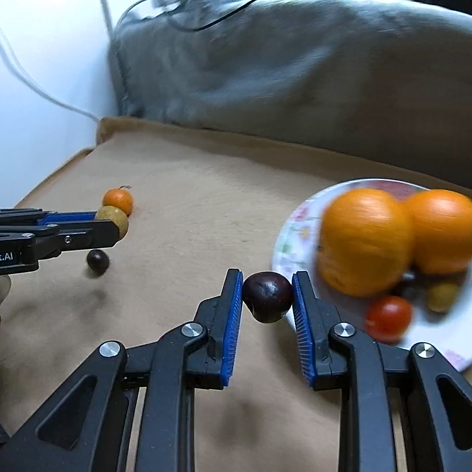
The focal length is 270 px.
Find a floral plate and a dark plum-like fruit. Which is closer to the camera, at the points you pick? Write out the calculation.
Floral plate: at (460, 334), depth ≈ 13.1 cm
Dark plum-like fruit: at (267, 296), depth ≈ 11.1 cm
Compare the depths: 11.1 < 13.1
Closer to the camera: dark plum-like fruit
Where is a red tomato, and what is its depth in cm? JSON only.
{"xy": [389, 314], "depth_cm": 14.5}
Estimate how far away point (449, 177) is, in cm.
23.7
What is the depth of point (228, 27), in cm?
25.5
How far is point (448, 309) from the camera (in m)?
0.156
